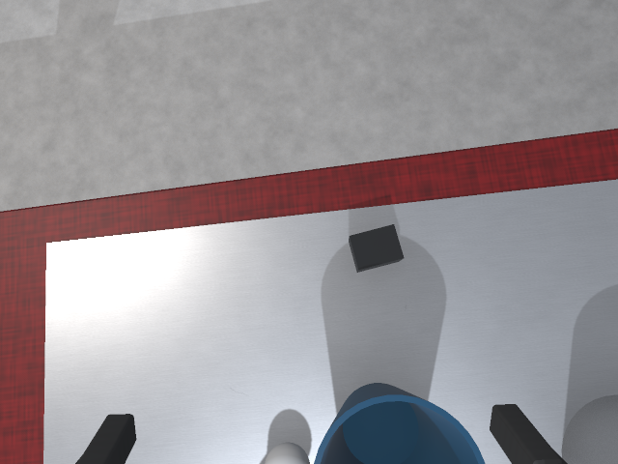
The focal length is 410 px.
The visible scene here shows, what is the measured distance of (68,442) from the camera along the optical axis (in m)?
0.308

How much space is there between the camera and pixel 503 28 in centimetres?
119.1

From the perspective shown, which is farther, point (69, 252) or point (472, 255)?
point (69, 252)

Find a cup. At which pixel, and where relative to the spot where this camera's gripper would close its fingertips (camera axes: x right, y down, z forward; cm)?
[395, 431], offset (5.9, 9.7, 19.7)

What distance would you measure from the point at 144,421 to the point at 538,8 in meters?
1.422

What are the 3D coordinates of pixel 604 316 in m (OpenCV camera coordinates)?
(0.211, 0.060, 0.295)

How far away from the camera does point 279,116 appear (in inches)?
47.08

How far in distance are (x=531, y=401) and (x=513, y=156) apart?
0.592 feet

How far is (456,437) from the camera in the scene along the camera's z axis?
0.214 meters

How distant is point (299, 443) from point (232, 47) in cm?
120.3

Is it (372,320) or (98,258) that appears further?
(98,258)

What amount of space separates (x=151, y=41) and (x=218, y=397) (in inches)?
49.87

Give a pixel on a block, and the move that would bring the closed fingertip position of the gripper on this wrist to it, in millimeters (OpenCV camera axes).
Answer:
(376,247), offset (45, -31, 197)

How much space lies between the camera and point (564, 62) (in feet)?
3.807

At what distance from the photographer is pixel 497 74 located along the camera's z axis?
3.833ft

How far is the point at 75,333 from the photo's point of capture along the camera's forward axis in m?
0.321

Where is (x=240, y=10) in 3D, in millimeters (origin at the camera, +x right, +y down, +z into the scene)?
(-208, -678, 1263)

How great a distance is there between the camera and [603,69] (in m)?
1.149
